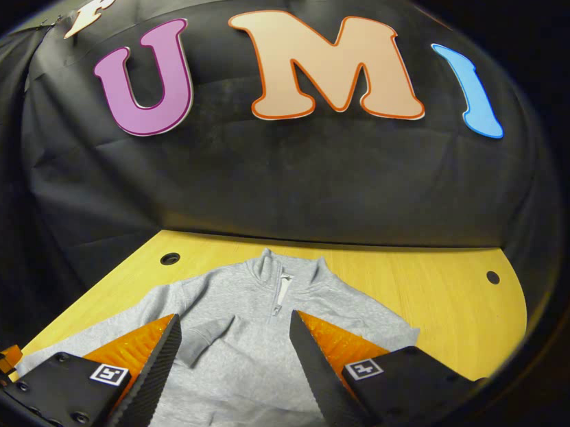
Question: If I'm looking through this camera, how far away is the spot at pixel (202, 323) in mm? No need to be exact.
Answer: 306

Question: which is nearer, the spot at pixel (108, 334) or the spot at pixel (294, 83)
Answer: spot at pixel (108, 334)

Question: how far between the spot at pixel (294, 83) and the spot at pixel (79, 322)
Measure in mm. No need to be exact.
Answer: 722

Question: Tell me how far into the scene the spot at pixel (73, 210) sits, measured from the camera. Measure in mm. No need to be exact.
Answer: 466

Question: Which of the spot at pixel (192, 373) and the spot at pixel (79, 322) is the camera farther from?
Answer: spot at pixel (79, 322)

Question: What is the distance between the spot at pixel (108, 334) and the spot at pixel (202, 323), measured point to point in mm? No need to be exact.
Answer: 185

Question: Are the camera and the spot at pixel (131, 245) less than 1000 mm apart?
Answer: Yes.

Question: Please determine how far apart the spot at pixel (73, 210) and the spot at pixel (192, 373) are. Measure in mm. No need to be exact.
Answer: 677

